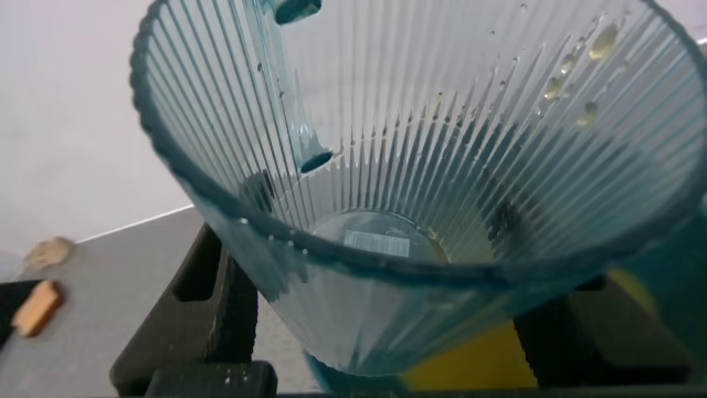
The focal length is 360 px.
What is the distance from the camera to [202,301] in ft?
0.250

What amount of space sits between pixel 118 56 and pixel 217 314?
1.603ft

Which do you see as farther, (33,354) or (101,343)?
(33,354)

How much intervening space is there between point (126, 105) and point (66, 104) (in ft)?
0.287

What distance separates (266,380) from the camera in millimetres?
61

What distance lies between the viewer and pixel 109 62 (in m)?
0.445

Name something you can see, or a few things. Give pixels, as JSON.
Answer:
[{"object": "liquid", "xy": [485, 359]}, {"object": "cup", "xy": [443, 166]}]

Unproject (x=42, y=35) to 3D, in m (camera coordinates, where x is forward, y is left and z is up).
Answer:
(0.425, 0.365, 0.194)

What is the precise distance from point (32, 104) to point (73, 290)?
0.401m

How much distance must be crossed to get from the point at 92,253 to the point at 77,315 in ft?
0.560

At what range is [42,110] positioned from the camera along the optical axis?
51.0 cm

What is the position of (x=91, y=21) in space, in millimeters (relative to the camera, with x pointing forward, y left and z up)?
(409, 296, 204)

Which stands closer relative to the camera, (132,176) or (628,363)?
(628,363)

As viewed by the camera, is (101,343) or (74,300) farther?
(74,300)

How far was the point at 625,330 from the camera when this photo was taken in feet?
0.226

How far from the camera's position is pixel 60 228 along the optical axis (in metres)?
0.776

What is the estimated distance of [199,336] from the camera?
0.070 meters

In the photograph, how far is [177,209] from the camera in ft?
2.200
